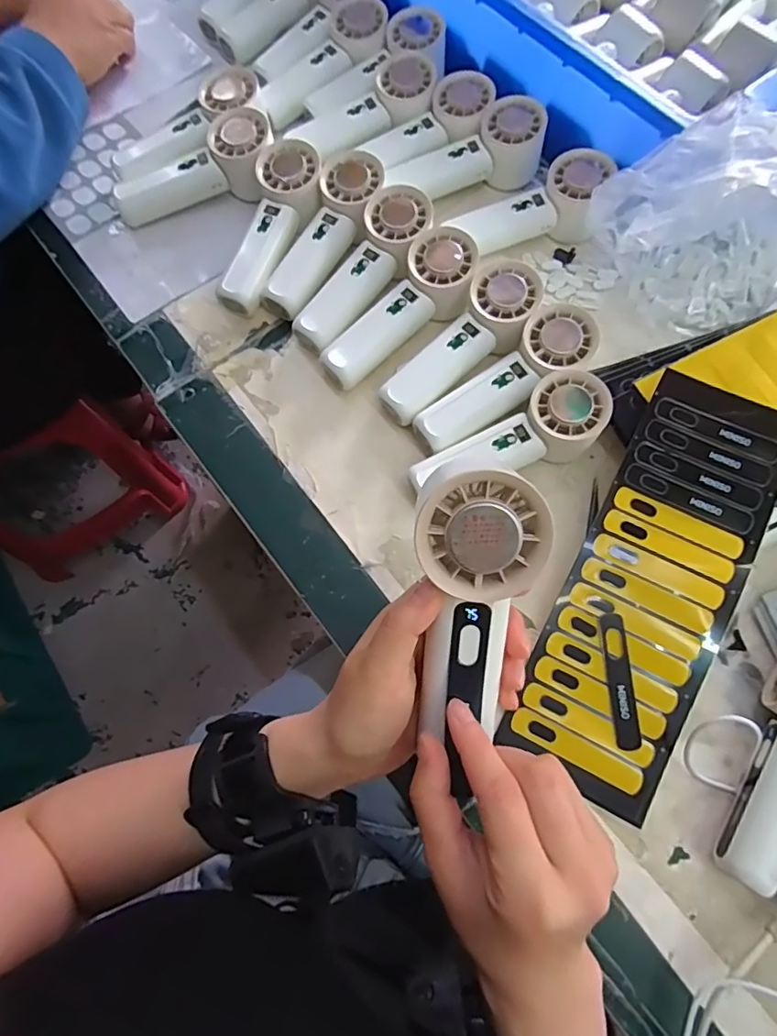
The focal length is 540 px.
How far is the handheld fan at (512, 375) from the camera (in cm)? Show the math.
Endpoints: (430, 450), (588, 313)
Real span ≈ 16.5 cm
Span in pixels = √((588 − 430)² + (450 − 313)²) = 209 px
Distance from the camera = focal length × real span ÷ span in pixels = 540 × 16.5 ÷ 209 = 42.6 cm
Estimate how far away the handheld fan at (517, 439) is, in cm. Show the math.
Endpoints: (417, 498), (596, 378)
Real span ≈ 16.3 cm
Span in pixels = √((596 − 417)² + (498 − 378)²) = 216 px
Distance from the camera = focal length × real span ÷ span in pixels = 540 × 16.3 ÷ 216 = 40.8 cm
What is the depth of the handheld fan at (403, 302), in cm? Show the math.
Endpoints: (470, 236), (342, 390)
Real span ≈ 16.4 cm
Span in pixels = √((470 − 342)² + (390 − 236)²) = 200 px
Distance from the camera = focal length × real span ÷ span in pixels = 540 × 16.4 ÷ 200 = 44.3 cm
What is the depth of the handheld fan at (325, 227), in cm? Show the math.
Endpoints: (365, 153), (285, 316)
Real span ≈ 16.0 cm
Span in pixels = √((365 − 285)² + (316 − 153)²) = 182 px
Distance from the camera = focal length × real span ÷ span in pixels = 540 × 16.0 ÷ 182 = 47.5 cm
